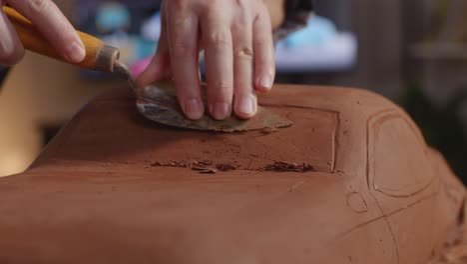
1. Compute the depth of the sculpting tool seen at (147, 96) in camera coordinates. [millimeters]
The camera is 697 mm from the sculpting tool seen at (147, 96).
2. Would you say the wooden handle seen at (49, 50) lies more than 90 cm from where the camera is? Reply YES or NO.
NO.
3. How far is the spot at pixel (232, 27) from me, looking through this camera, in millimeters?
The camera is 691 mm from the spot at pixel (232, 27).
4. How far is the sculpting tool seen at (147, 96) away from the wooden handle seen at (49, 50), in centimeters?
They're about 6.8 cm apart.
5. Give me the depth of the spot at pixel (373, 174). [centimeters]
The depth is 62.2 cm.
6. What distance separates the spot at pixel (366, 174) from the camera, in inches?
Around 24.4 in.
